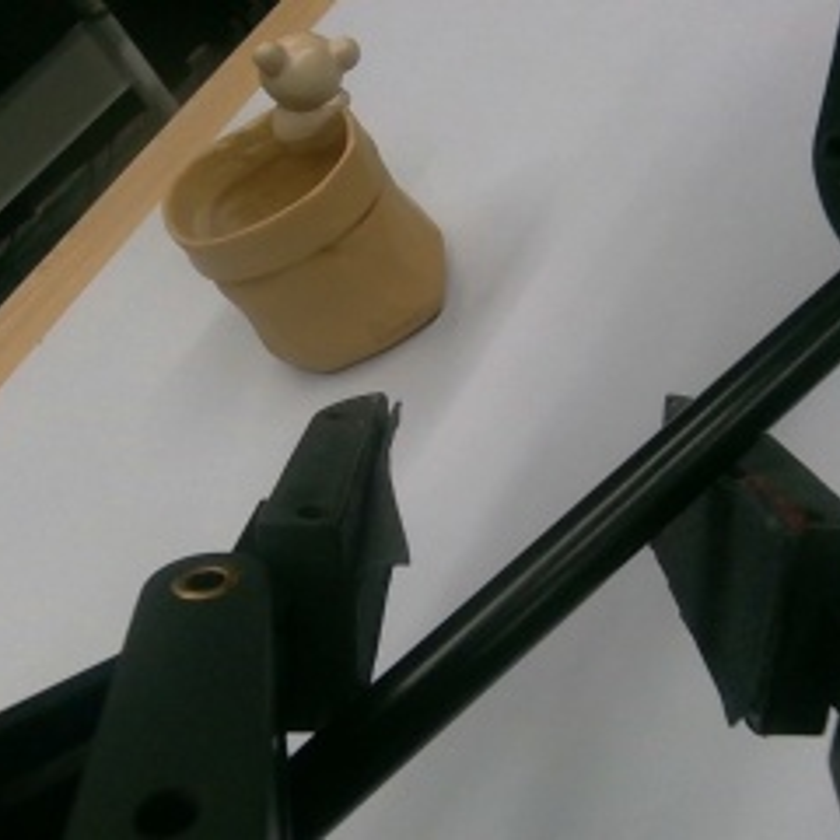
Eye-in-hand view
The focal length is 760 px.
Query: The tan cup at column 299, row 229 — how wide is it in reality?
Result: About 69 mm.
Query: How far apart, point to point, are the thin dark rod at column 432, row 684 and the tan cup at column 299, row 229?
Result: About 201 mm.
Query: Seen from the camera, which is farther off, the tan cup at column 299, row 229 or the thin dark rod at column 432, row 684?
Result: The tan cup.
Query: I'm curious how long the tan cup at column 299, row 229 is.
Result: About 98 mm.
